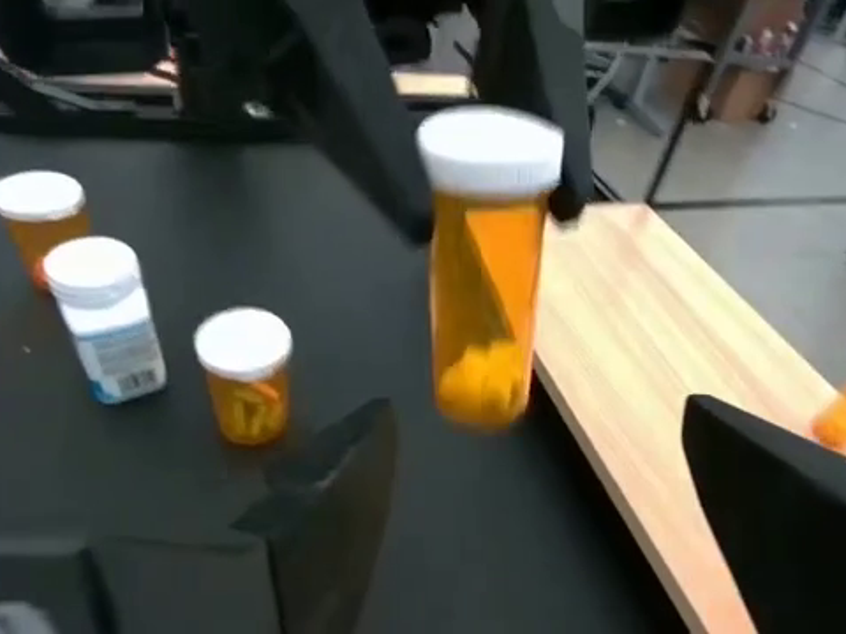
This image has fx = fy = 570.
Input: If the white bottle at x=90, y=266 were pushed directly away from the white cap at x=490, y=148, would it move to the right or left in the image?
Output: left
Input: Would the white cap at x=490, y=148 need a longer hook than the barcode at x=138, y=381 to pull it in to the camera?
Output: no
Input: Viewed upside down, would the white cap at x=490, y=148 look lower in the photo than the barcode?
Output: yes
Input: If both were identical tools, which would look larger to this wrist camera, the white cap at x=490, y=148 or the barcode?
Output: the white cap
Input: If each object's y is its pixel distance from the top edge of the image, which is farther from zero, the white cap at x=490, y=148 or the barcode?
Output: the barcode
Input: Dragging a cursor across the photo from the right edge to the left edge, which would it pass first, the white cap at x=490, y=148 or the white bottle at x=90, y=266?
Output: the white cap
